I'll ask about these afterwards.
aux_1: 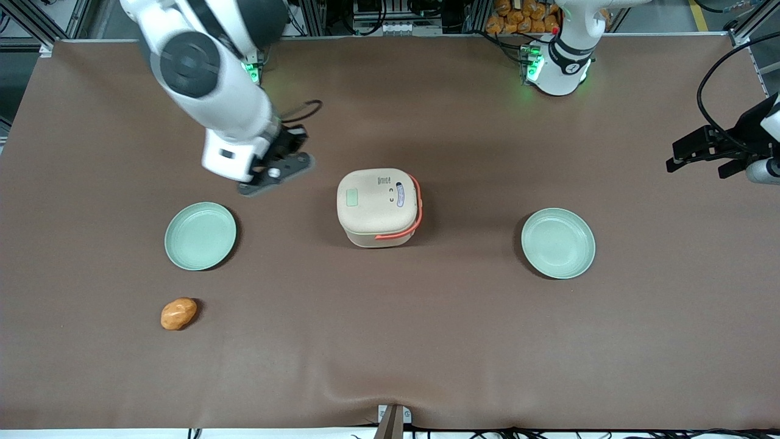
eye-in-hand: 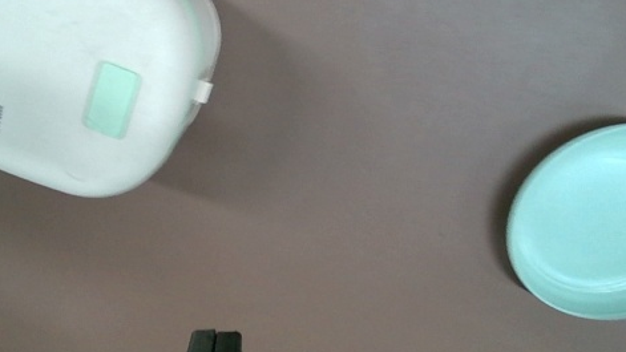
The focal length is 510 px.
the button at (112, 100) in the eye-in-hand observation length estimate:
4.4 centimeters.
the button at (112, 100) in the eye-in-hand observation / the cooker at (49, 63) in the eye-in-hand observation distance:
4.4 centimeters.
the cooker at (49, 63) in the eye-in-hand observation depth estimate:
31.4 centimeters.
